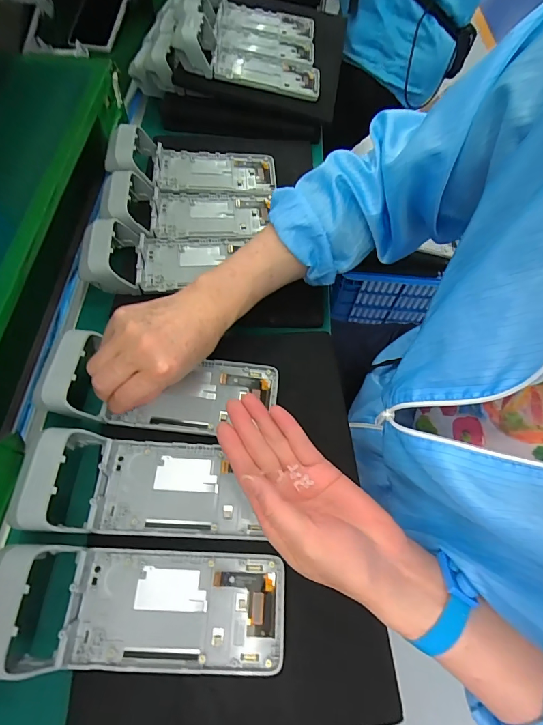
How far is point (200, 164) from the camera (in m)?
0.51
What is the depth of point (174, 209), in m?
0.47
